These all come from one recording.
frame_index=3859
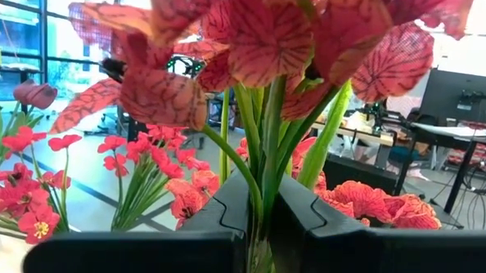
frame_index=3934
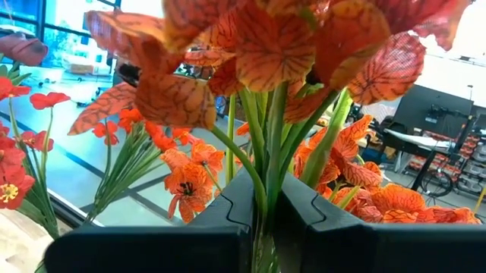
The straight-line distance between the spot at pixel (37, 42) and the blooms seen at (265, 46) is 0.49 m.
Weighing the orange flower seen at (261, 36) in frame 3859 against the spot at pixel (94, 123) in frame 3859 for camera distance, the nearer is the orange flower seen at (261, 36) in frame 3859.
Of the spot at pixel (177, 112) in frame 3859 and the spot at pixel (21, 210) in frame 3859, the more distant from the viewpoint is the spot at pixel (21, 210) in frame 3859.
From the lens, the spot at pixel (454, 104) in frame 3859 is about 2.50 m away.
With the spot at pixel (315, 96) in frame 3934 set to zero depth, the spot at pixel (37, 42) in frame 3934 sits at 0.32 m.
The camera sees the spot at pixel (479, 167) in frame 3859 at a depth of 2.72 m.
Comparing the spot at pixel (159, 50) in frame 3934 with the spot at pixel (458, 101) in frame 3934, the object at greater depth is the spot at pixel (458, 101) in frame 3934.
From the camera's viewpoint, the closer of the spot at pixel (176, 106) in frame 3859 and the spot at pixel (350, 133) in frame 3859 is the spot at pixel (176, 106) in frame 3859.
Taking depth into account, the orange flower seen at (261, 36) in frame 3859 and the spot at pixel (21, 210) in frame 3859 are 0.32 m apart.
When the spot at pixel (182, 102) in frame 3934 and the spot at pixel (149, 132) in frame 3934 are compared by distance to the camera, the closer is the spot at pixel (182, 102) in frame 3934.
